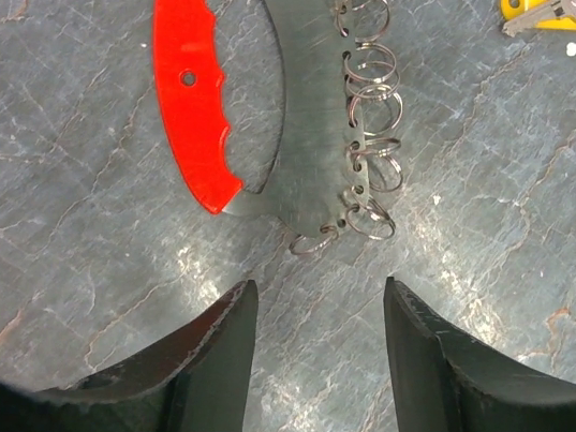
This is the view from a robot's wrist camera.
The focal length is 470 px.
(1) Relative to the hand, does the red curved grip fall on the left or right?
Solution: Left
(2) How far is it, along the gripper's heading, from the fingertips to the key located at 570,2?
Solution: 14.1cm
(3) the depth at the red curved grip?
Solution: 20.3cm
